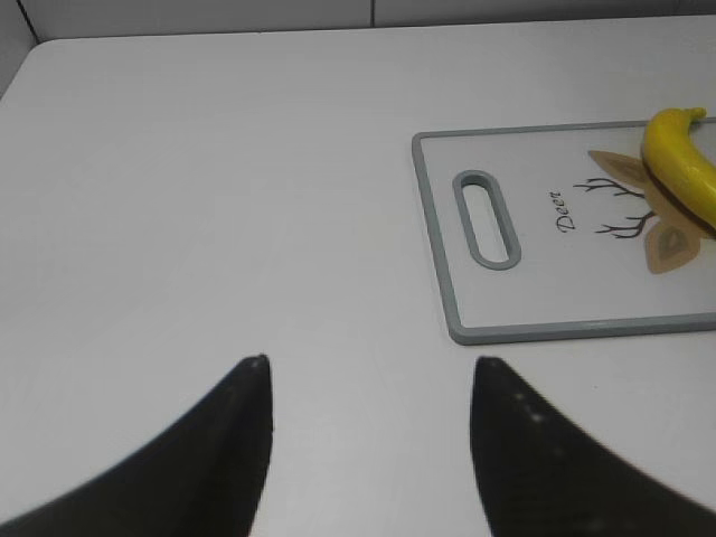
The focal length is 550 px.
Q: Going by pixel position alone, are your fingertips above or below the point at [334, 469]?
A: Above.
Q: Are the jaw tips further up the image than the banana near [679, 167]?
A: No.
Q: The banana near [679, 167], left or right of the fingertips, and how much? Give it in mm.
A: Right by 254 millimeters.
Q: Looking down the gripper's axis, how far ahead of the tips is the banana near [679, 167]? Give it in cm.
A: 34.6 centimeters.
